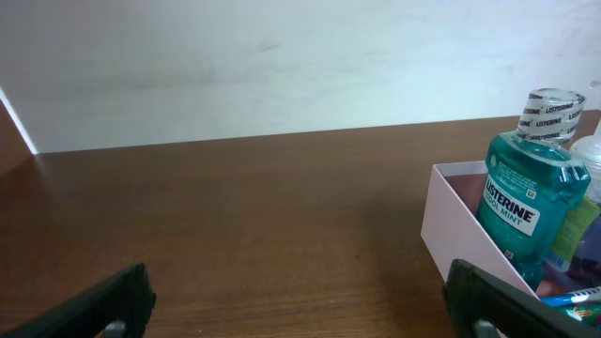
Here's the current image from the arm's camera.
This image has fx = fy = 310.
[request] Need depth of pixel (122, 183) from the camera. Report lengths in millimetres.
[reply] Depth: 505 millimetres.
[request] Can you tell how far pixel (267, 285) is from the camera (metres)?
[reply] Roughly 0.303 metres from the viewpoint.
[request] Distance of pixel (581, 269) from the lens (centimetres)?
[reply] Pixel (581, 269) sits about 25.8 centimetres away.
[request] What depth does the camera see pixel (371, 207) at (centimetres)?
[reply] About 40.0 centimetres.
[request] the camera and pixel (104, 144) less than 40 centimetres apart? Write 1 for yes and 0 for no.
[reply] 0
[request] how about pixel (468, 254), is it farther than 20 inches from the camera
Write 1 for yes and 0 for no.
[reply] 0
